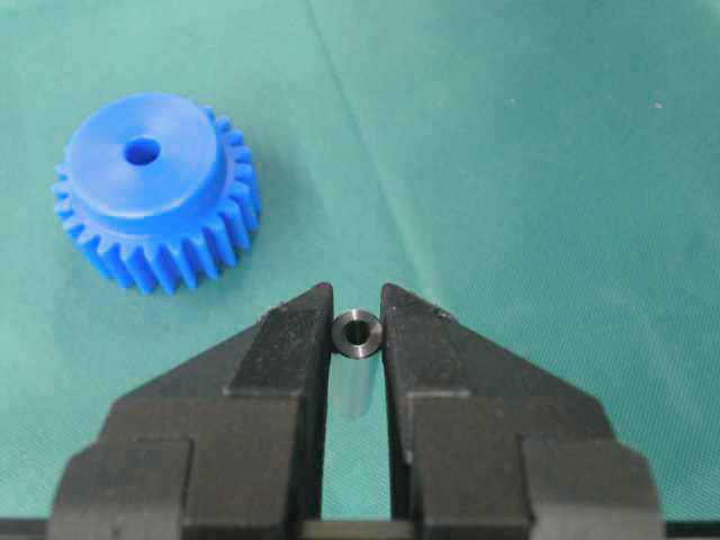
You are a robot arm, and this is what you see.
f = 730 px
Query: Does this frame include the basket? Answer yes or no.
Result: no
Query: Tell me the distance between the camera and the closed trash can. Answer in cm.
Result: not visible
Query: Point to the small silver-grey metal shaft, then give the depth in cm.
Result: [358, 333], 14.7 centimeters
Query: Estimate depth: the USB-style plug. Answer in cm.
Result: not in frame
